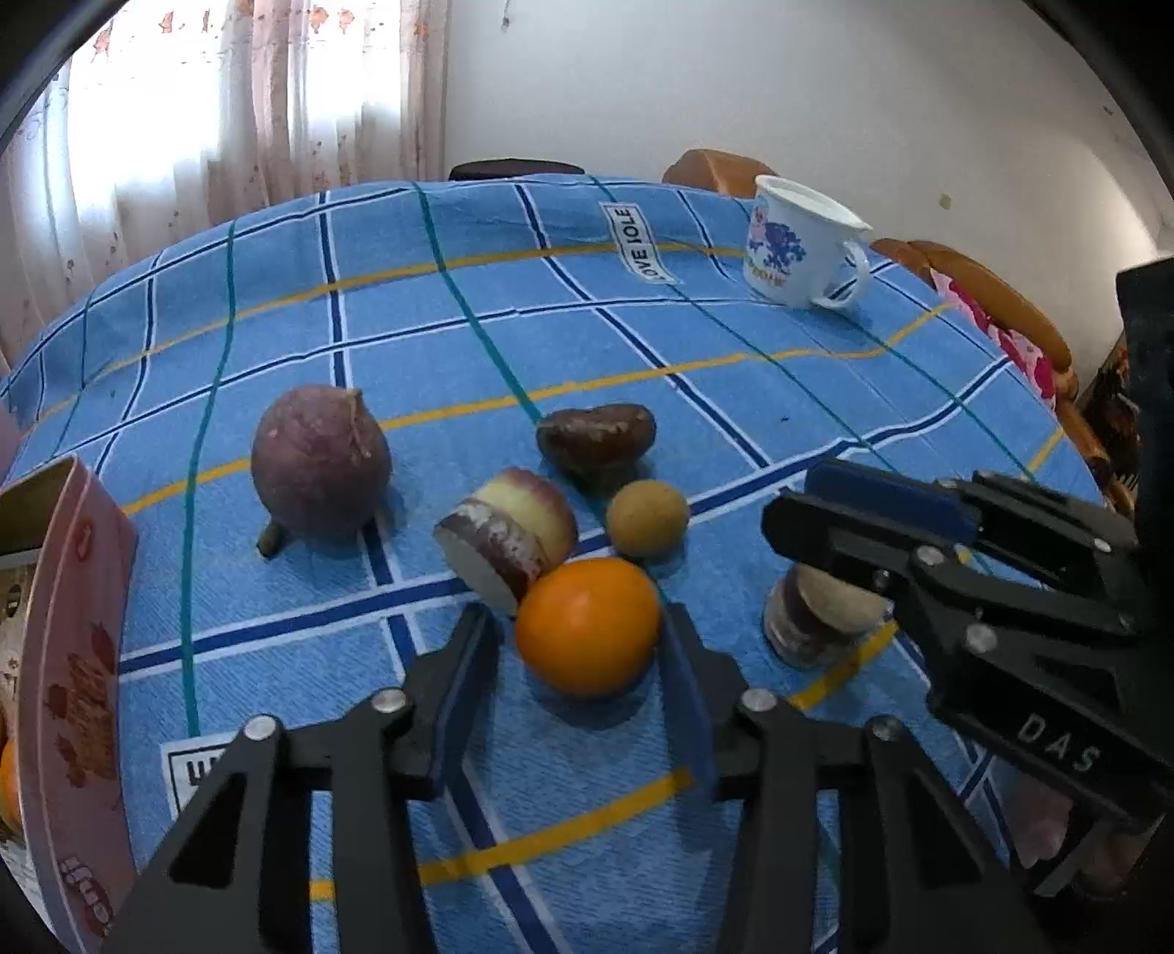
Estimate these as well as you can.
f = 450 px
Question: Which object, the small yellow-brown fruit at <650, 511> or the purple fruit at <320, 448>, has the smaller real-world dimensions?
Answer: The small yellow-brown fruit

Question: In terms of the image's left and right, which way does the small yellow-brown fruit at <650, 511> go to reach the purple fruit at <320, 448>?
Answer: Left

